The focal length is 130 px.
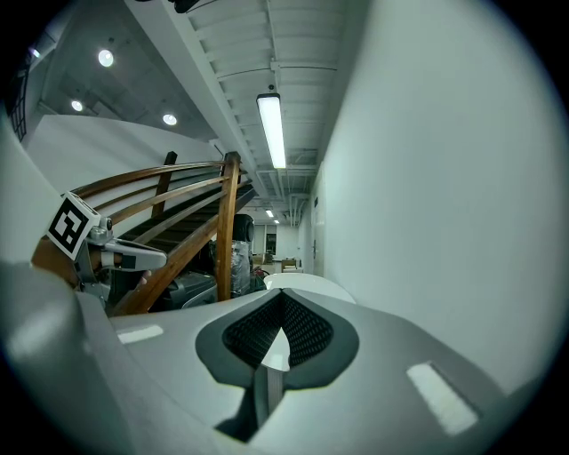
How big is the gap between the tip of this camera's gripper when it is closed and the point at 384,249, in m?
0.566

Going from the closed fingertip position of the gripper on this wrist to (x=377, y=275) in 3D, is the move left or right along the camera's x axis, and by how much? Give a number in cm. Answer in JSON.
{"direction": "right", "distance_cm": 42.5}

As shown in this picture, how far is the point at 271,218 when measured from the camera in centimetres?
423.3

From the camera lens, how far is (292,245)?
4.602 meters

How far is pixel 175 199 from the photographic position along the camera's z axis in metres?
2.076

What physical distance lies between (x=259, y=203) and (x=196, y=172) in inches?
69.86

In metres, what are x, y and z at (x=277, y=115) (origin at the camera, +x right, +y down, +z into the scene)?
(-0.048, -0.978, 0.991)

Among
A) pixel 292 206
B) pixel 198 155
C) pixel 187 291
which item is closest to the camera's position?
pixel 187 291

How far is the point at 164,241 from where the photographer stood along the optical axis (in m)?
1.036

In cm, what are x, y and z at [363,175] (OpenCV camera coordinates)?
(43.2, -27.8, 64.2)

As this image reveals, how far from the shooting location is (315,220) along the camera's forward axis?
2210 mm

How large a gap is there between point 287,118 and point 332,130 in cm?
58.2

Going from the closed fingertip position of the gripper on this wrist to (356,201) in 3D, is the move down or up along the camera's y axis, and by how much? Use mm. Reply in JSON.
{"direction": "up", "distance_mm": 207}

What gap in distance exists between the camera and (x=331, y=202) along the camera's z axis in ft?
4.213

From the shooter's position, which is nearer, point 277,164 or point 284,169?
point 277,164

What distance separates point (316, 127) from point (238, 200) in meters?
1.574

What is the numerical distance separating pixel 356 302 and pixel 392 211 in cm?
55.2

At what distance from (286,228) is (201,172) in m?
3.133

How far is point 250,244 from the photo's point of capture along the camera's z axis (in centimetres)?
297.7

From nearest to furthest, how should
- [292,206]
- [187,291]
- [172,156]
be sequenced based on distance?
[187,291] → [172,156] → [292,206]

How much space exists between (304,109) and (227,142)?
0.994m

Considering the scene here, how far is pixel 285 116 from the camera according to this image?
1299mm

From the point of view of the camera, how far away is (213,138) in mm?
3718

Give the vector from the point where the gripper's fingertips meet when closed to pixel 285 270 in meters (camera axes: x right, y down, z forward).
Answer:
(0.090, 1.393, 4.201)

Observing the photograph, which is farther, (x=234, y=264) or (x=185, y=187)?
(x=234, y=264)

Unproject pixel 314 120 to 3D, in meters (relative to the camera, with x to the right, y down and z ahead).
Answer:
(0.363, -1.248, 1.319)

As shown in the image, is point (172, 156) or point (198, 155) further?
point (198, 155)
